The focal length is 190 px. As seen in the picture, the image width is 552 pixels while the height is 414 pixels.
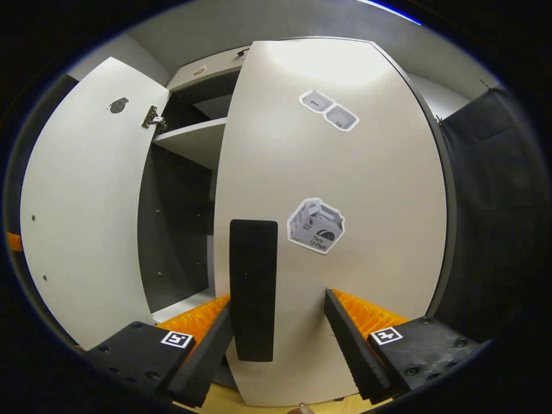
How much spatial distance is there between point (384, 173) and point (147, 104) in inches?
18.01

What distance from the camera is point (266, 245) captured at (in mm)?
124

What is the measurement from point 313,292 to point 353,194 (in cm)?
10.4

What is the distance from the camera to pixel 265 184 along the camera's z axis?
15.8 centimetres

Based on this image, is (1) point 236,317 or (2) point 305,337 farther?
(2) point 305,337

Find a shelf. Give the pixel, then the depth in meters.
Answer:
(191,138), 0.332 meters

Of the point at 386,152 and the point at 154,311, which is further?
the point at 154,311

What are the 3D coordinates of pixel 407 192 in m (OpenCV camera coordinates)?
(0.127, -0.017, 0.144)

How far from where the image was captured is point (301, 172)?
0.510 feet

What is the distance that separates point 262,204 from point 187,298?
453mm

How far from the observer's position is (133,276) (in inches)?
9.87

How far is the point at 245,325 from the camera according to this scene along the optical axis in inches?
4.54

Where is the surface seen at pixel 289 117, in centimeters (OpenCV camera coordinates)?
(1.3, -10.1, 16.2)

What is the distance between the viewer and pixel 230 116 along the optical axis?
6.68 inches

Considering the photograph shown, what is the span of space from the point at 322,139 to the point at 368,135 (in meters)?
0.048

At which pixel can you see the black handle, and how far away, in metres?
(253, 287), 0.120 metres

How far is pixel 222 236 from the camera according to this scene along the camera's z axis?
0.157 meters

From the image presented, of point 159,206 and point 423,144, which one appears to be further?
point 159,206

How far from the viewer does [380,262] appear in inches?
5.53
